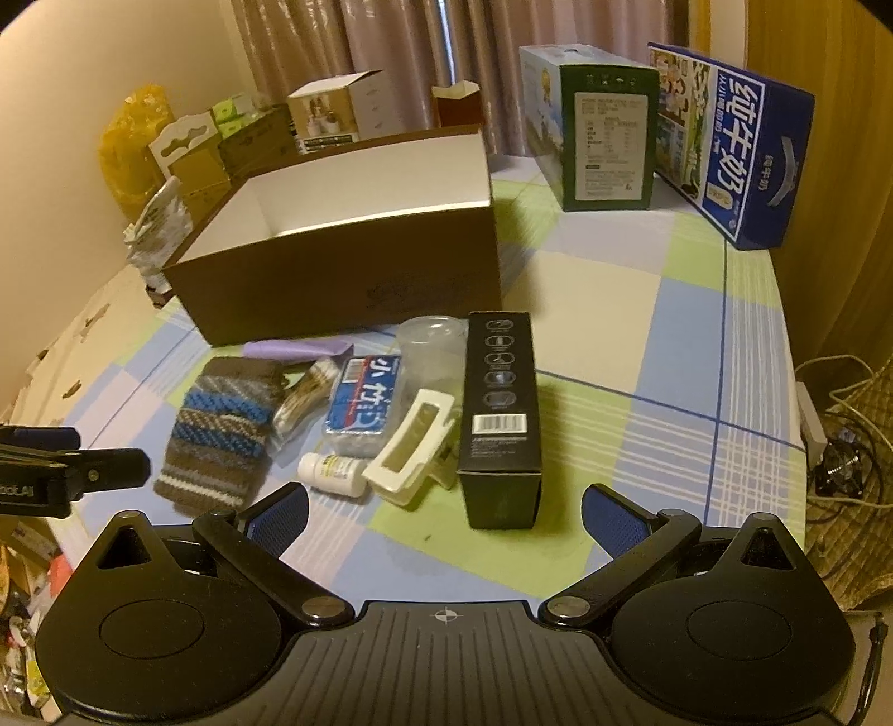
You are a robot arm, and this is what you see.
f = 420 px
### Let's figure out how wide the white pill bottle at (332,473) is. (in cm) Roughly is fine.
approx. 3 cm

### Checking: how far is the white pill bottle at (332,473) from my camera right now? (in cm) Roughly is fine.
approx. 28 cm

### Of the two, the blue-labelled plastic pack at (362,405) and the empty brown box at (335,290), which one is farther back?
the empty brown box

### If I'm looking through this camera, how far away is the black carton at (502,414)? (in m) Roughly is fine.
approx. 0.23 m

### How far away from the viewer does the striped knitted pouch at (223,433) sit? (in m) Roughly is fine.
approx. 0.30 m

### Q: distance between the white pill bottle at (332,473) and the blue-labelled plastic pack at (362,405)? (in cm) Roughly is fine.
approx. 6 cm

